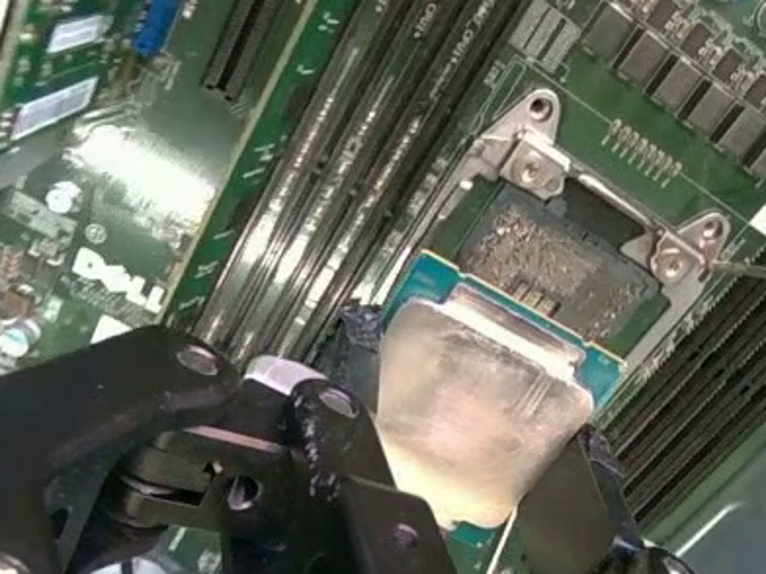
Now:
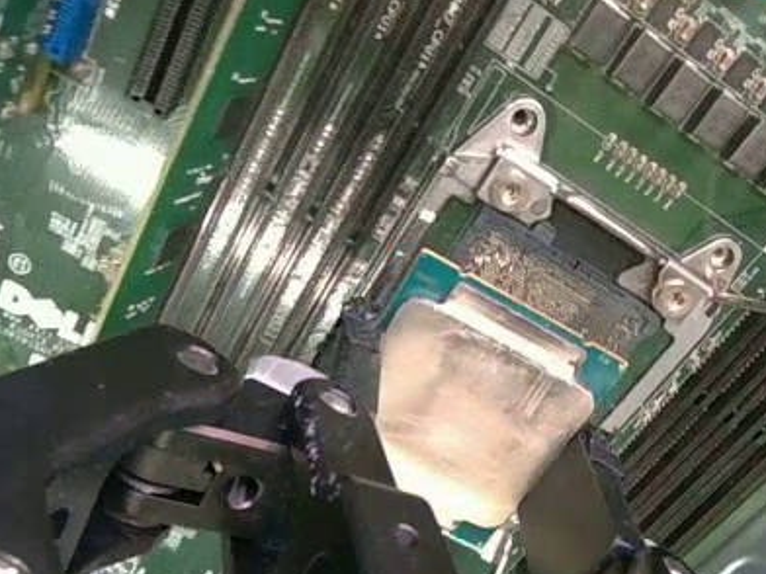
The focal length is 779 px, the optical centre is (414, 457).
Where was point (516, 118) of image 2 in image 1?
[534, 106]
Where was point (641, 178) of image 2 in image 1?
[642, 159]
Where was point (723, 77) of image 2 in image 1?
[713, 71]
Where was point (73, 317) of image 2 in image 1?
[140, 281]
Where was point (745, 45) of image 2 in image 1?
[731, 44]
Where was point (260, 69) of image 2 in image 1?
[318, 62]
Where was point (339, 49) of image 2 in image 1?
[383, 46]
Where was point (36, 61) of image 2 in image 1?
[127, 54]
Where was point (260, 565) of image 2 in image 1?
on the gripper
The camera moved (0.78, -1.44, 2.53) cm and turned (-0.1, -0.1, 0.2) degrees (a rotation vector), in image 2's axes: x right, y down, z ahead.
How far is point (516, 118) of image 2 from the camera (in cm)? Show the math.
Same point in image 1: (534, 106)
Lens distortion: small
With the camera's turn undone = (534, 106) rotated by (0.1, 0.1, -0.2) degrees = (534, 104)
Parallax in x = 534 - 516 = 18 px
Pixels from centre = 534 - 414 = 120 px
Depth = (focal length × move right - pixels from centre × move ahead) / parallax = (779 × 0.78 - 120 × 2.53) / 18 = (607.62 - 303.6) / 18 = 304.02 / 18 = 16.9 cm
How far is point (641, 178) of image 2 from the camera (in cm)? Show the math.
Same point in image 1: (642, 159)
Lens distortion: small
With the camera's turn undone = (642, 159) rotated by (0.1, 0.1, -0.2) degrees = (643, 156)
Parallax in y = 156 - 178 = -22 px
Pixels from centre = 156 - 457 = -301 px
Depth = (focal length × move down - pixels from centre × move ahead) / parallax = (779 × (-1.44) - (-301) × 2.53) / (-22) = (-1121.76 - (-761.53)) / (-22) = -360.23 / (-22) = 16.4 cm
